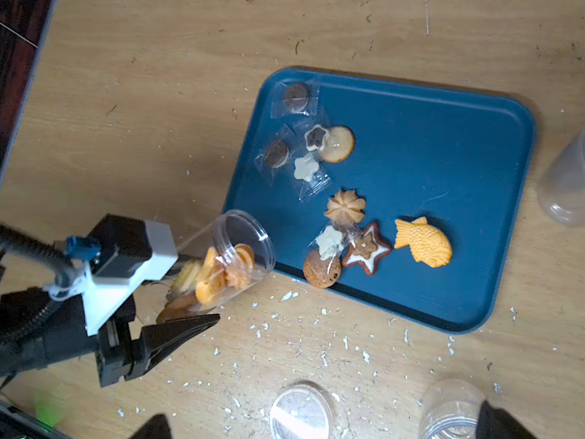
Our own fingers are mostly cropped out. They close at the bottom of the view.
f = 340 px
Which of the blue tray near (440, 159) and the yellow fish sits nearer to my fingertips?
The yellow fish
